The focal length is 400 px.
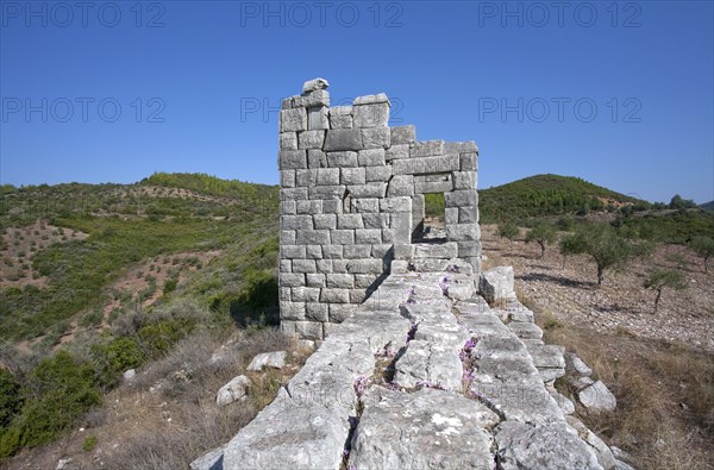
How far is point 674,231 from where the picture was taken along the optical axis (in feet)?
84.0

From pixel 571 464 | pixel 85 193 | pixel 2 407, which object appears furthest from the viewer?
pixel 85 193

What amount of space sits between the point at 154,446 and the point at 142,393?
2.71m

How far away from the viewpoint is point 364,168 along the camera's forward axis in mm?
6453

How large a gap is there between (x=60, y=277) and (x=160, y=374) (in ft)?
59.5

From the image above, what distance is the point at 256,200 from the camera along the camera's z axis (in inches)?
1688

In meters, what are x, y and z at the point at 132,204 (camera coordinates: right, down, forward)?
(-20.46, -2.82, 36.41)

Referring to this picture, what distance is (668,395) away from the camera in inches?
220

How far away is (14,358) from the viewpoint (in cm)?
782

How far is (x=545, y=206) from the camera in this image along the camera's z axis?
117ft

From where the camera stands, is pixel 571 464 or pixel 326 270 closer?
pixel 571 464

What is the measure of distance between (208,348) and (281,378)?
92.7 inches

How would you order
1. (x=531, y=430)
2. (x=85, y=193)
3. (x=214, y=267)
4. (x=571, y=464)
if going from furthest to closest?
(x=85, y=193) > (x=214, y=267) > (x=531, y=430) > (x=571, y=464)

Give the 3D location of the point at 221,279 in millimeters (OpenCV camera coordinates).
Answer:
(-4589, 1496, 13562)

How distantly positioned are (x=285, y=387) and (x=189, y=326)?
22.3 ft

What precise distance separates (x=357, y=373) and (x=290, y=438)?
3.01 ft

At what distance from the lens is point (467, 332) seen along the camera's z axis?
3393 mm

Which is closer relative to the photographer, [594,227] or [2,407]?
[2,407]

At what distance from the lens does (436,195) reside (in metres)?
30.4

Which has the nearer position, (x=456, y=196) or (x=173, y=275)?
(x=456, y=196)

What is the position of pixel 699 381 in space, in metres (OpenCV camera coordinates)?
(4.97, 2.12, 5.79)

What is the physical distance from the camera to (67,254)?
74.9 ft

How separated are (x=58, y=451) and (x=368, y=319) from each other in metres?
4.31
